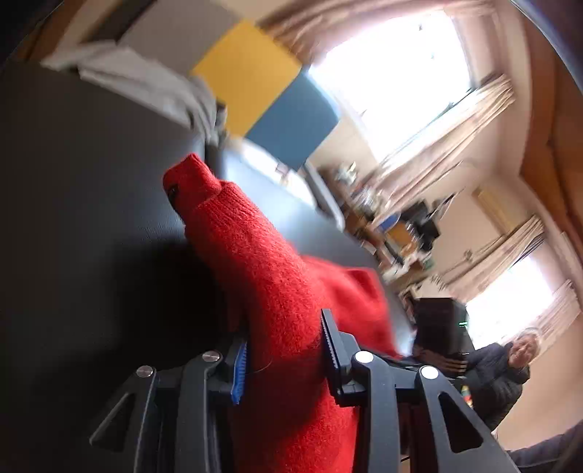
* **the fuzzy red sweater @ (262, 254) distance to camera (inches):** 4.6
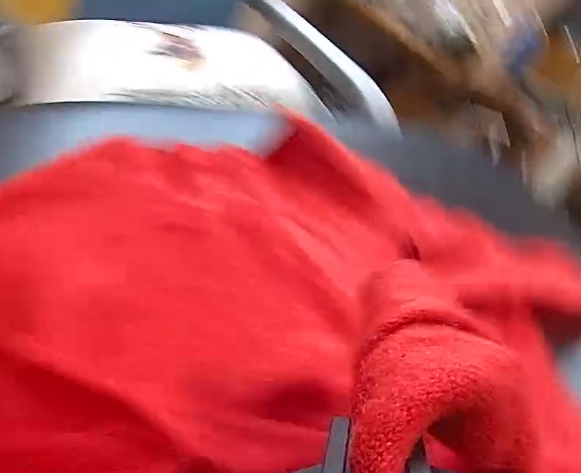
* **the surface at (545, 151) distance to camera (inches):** 72.4
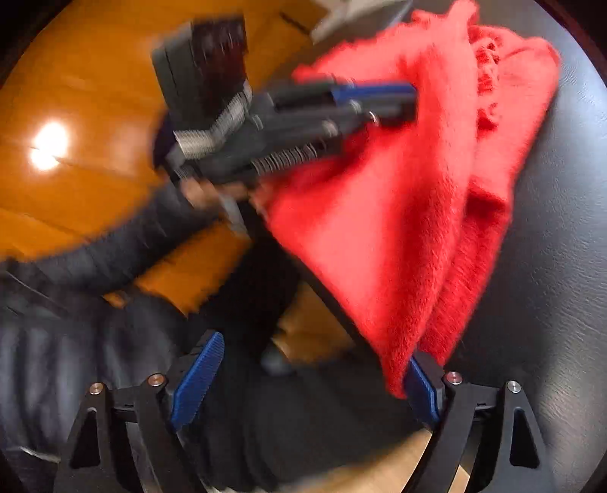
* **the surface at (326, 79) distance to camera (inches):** 5.4
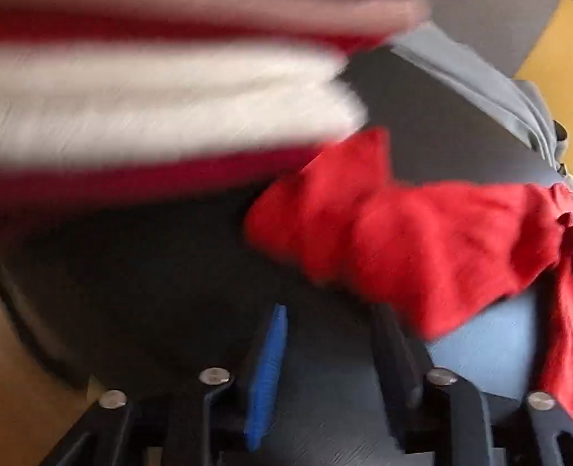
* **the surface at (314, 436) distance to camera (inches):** 5.4
